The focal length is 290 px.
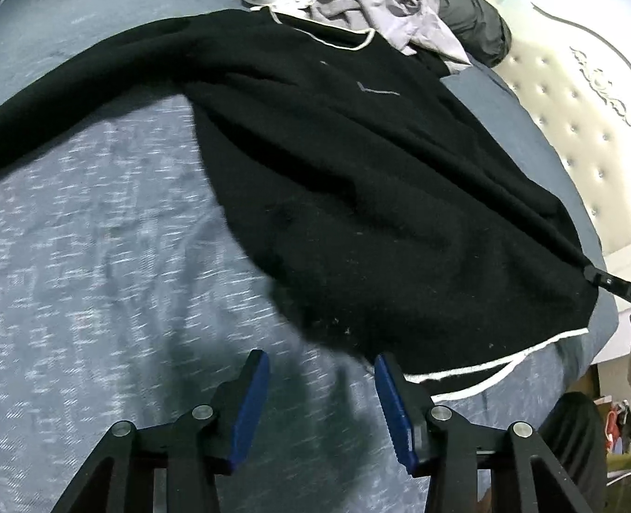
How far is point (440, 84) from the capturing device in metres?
0.39

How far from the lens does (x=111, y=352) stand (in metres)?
0.12

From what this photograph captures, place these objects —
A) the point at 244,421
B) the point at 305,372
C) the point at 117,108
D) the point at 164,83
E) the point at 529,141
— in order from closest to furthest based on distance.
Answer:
the point at 244,421 < the point at 305,372 < the point at 117,108 < the point at 164,83 < the point at 529,141

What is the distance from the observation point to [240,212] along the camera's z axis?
0.18m

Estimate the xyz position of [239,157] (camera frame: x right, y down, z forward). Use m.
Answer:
(-0.054, -0.071, 0.193)

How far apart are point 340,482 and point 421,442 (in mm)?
103

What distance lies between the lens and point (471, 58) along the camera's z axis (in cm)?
80.5

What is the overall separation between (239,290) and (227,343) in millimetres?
32

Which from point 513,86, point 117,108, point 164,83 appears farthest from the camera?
point 513,86

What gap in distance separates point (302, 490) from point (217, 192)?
189mm

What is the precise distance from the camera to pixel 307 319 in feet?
0.55

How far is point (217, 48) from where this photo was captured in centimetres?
19.2

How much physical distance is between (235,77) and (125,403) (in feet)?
0.82

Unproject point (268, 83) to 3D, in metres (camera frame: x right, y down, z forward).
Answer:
(-0.039, -0.144, 0.206)

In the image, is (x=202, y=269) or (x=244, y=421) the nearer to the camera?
(x=244, y=421)

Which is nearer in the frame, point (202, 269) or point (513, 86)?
point (202, 269)

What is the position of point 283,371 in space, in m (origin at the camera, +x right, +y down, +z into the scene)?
(-0.018, 0.063, 0.148)

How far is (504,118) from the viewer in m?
0.63

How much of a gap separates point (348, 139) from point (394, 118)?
13.8 cm

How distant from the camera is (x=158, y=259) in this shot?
0.15 meters

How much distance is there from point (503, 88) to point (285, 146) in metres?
1.11

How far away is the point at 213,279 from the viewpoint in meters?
0.16

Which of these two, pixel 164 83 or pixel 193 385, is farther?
pixel 164 83
